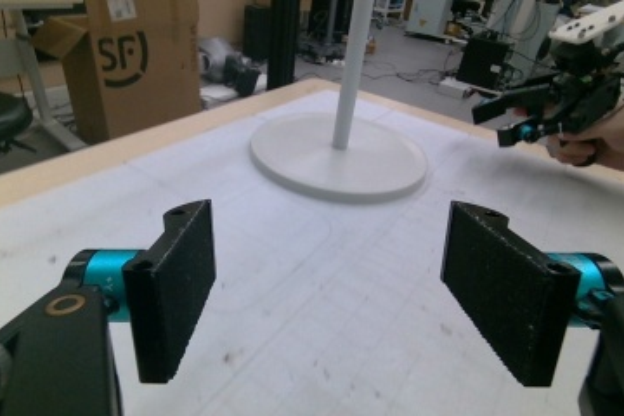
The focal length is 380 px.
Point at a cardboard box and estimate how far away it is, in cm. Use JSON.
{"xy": [123, 47], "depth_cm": 148.4}
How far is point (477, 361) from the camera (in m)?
0.236
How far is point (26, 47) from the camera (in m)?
1.540
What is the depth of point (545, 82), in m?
0.439
